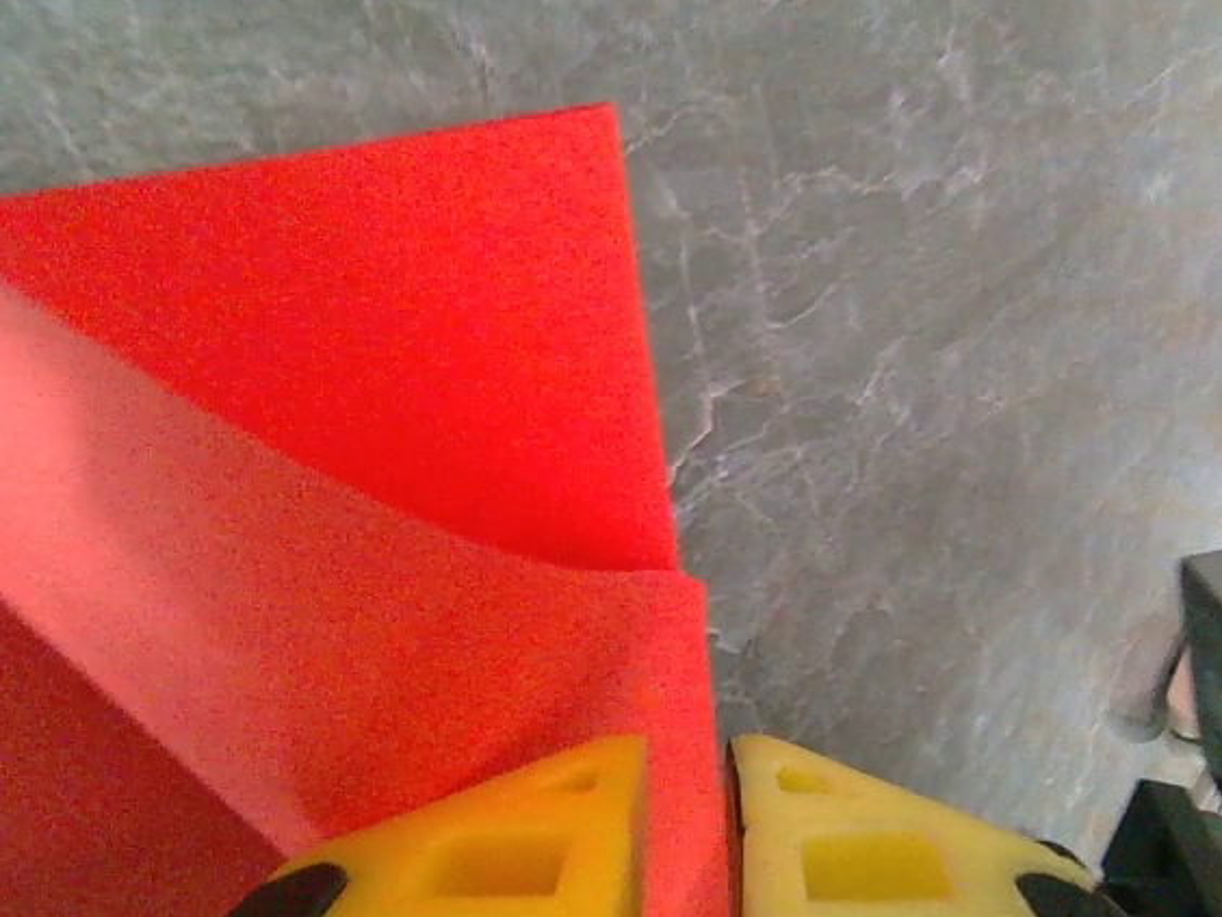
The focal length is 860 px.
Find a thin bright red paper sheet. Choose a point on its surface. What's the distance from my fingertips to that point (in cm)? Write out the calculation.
Where the fingertips would meet: pixel (693, 783), depth ≈ 9.4 cm
Thin bright red paper sheet: pixel (369, 575), depth ≈ 8.0 cm
Forward = object depth - fingertip depth = 8.0 - 9.4 = -1.4 cm
Right of the fingertips ≈ -3.1 cm
Down from the fingertips ≈ -2.5 cm
Straight-line distance = sqrt(forward^2 + right^2 + down^2) = sqrt((-1.4)^2 + (-3.1)^2 + (-2.5)^2) = 4.2 cm
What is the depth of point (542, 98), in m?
0.090
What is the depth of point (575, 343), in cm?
9.5
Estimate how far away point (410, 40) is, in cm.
7.8
